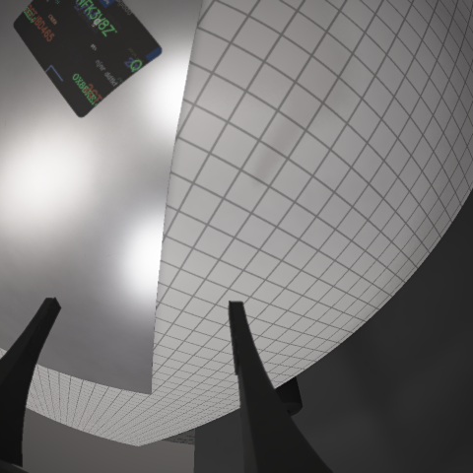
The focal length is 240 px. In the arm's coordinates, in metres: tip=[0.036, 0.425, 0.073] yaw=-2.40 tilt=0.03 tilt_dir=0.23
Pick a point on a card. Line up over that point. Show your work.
Card: pixel (86, 46)
Going straight down, the gripper lands at: (155, 244)
Error right in the picture ≈ -0.026 m
Error up in the picture ≈ 0.114 m
Picture right, in the arm's axes = (cos(yaw), sin(yaw)) = (cos(-2.40), sin(-2.40)) = (-0.737, -0.675)
Picture up, in the arm's axes = (-sin(yaw), cos(yaw)) = (0.675, -0.737)
Move = error right × picture right + error up × picture up = -0.026 × (-0.737, -0.675) + 0.114 × (0.675, -0.737) = (0.096, -0.066) m
New position = tip + move = (0.036, 0.425) + (0.096, -0.066) = (0.132, 0.359) m
Distance to move = √(0.096² + (-0.066)²) = 0.116 m
Already lined up (within 0.02 m)? 0.116 ≥ 0.02, so no
